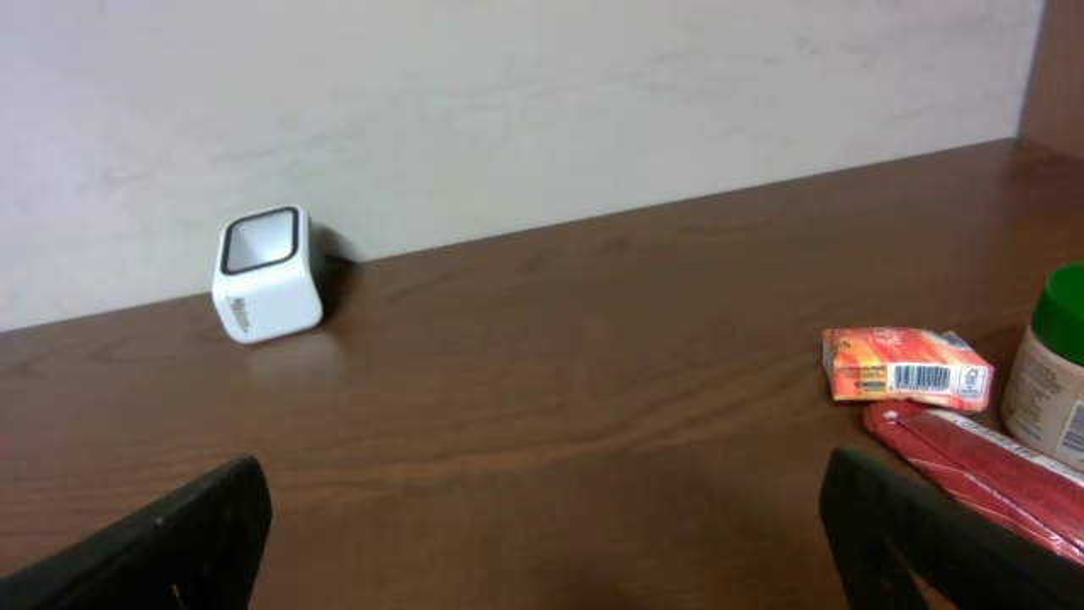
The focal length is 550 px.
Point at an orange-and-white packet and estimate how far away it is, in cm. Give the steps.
Location: (886, 363)
Edge pixels: (904, 397), (910, 329)
Size in the image = √((910 - 904)² + (397 - 329)²) = 68 px
Physical size ≈ 3.9 cm
Depth = focal length × physical size / size in the image = 550 × 3.9 / 68 = 31.5 cm
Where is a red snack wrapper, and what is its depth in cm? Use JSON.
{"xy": [1006, 482], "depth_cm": 23.8}
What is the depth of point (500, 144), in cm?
55.4
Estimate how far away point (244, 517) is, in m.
0.086
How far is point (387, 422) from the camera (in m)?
0.375
